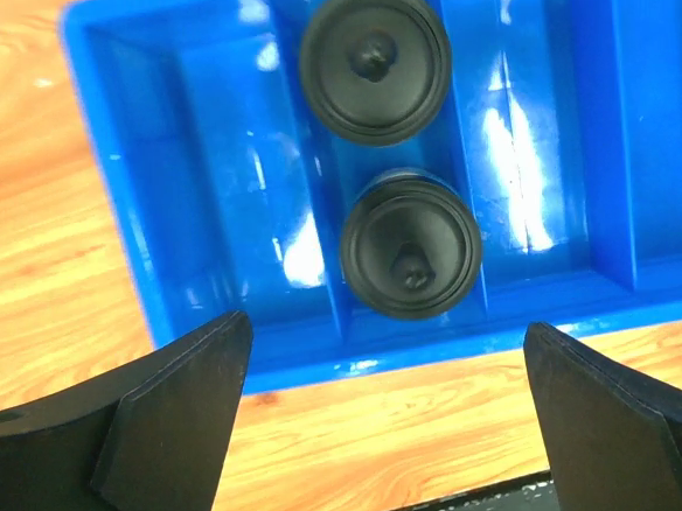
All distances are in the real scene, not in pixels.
<question>Straight-line distance, point 223,454 to point 303,485?</question>
<answer>roughly 27.2 cm</answer>
<question>Please compare point 223,454 and point 570,168 and say which is nearer to the camera.</question>
<answer>point 223,454</answer>
<question>how far away is point 446,341 from the camera in this shot</question>
<answer>roughly 25.2 cm</answer>
<question>Does the camera see point 141,382 at a greater distance than point 297,510?</question>
<answer>no</answer>
<question>Next: point 303,485 or point 12,23, which is closer to the camera?</question>
<answer>point 12,23</answer>
